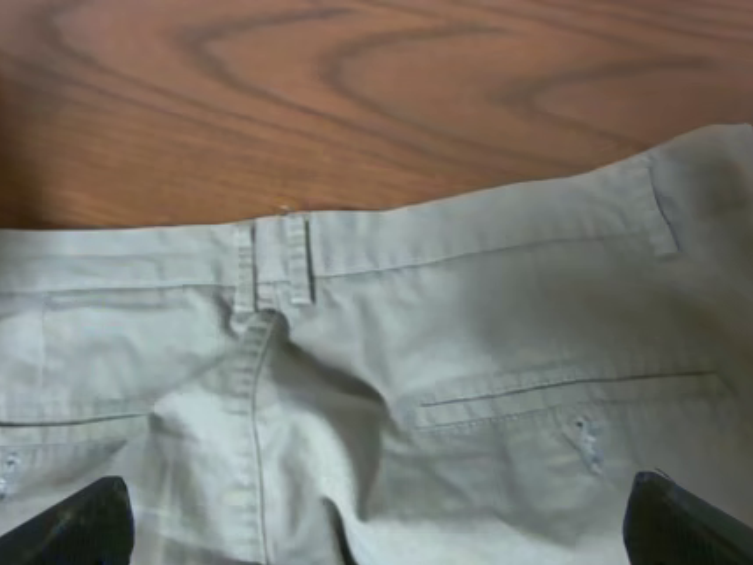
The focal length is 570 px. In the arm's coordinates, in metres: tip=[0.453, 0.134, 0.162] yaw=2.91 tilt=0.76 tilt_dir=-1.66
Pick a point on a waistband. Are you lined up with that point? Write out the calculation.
Waistband: at (697, 178)
Spot straight below the gripper: (425, 512)
Offset right in the picture ~ 0.136 m
Offset up in the picture ~ 0.155 m
Picture right, in the arm's axes = (cos(yaw), sin(yaw)) = (cos(2.91), sin(2.91)) = (-0.973, 0.230)
Picture up, in the arm's axes = (-sin(yaw), cos(yaw)) = (-0.230, -0.973)
Move = offset right * picture right + offset up * picture up = 0.136 * (-0.973, 0.230) + 0.155 * (-0.230, -0.973) = (-0.168, -0.120) m
Goal = tip + move = (0.453, 0.134) + (-0.168, -0.120) = (0.285, 0.014) m
Distance to move = sqrt((-0.168)**2 + (-0.120)**2) = 0.206 m
Lined up (within 0.02 m)? 0.206 >= 0.02, so no
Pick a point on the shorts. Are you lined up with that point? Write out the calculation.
Shorts: at (376, 392)
Spot straight below the gripper: (425, 512)
Offset right in the picture ~ -0.023 m
Offset up in the picture ~ 0.054 m
Picture right, in the arm's axes = (cos(yaw), sin(yaw)) = (cos(2.91), sin(2.91)) = (-0.973, 0.230)
Picture up, in the arm's axes = (-sin(yaw), cos(yaw)) = (-0.230, -0.973)
Move = offset right * picture right + offset up * picture up = -0.023 * (-0.973, 0.230) + 0.054 * (-0.230, -0.973) = (0.010, -0.058) m
Goal = tip + move = (0.453, 0.134) + (0.010, -0.058) = (0.463, 0.076) m
Distance to move = sqrt(0.010**2 + (-0.058)**2) = 0.059 m
Lined up (within 0.02 m)? 0.059 >= 0.02, so no
